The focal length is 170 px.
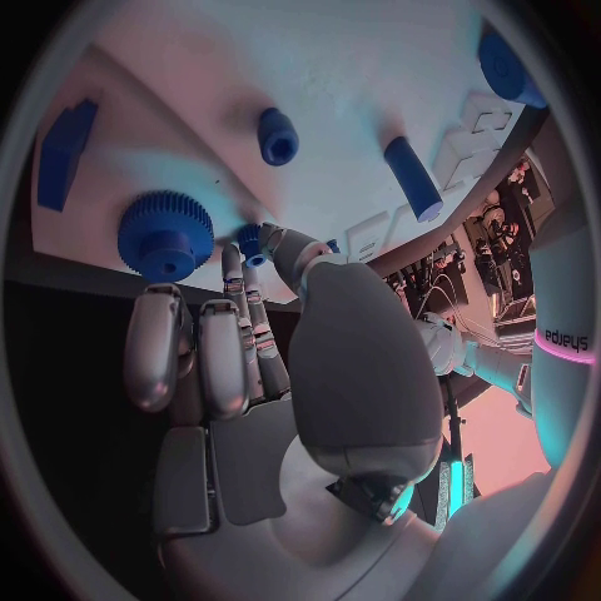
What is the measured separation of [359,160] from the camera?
0.09 m

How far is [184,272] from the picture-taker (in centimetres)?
9.8

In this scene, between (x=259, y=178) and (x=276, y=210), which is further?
(x=276, y=210)

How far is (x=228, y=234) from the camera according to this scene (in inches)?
4.74

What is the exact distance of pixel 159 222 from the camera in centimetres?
6.9

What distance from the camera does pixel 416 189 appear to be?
0.223 feet

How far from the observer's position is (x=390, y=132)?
0.07m

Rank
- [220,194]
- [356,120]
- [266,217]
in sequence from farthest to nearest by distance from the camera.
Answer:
[266,217] → [220,194] → [356,120]

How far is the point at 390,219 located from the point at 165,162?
21.5 centimetres

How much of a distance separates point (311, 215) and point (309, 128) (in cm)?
7.2

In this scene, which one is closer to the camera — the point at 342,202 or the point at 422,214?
the point at 422,214

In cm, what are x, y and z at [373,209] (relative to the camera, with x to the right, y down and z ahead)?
(8.0, -7.5, 15.4)

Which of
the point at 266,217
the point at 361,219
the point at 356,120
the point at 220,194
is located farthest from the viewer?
the point at 361,219

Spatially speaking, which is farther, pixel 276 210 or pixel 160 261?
pixel 276 210

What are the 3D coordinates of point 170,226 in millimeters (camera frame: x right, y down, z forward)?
(-69, -33, 74)

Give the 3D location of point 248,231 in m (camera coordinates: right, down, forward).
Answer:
(-0.036, -0.042, 0.119)

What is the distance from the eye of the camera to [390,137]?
0.07 m

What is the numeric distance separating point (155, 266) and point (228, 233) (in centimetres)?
5.7

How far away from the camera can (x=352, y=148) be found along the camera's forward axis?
0.246 ft

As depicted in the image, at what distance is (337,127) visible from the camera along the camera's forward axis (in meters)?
0.06

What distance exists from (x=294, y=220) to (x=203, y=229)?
0.07 metres

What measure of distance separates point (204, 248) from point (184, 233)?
0.02m
